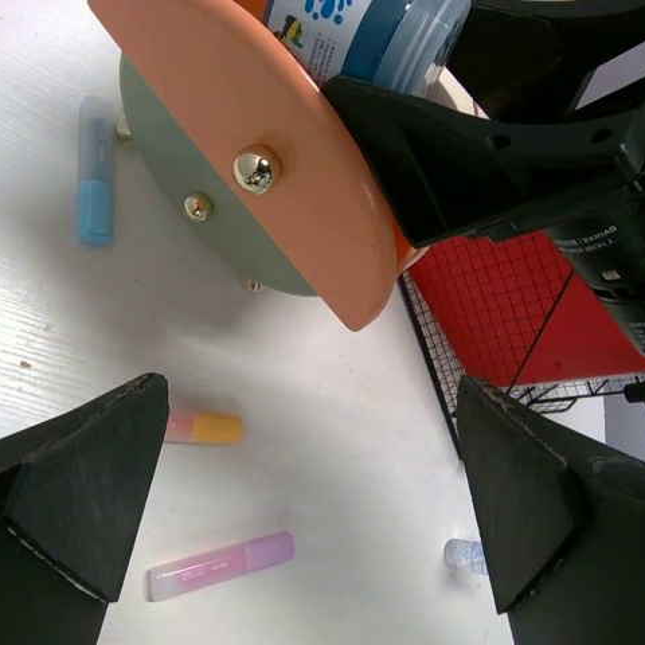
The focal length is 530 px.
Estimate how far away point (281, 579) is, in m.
0.445
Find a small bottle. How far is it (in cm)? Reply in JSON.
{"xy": [462, 554], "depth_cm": 56.3}
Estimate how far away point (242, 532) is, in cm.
43.0
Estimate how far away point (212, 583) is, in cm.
39.7
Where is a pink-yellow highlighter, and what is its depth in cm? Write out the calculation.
Position in the image: (196, 571)
Edges: (150, 586), (293, 544)
Apparent span = √((293 − 150)² + (586 − 544)²) = 149 px
True span ≈ 11.7 cm
Depth = focal length × true span / apparent span = 530 × 11.7 / 149 = 41.6 cm
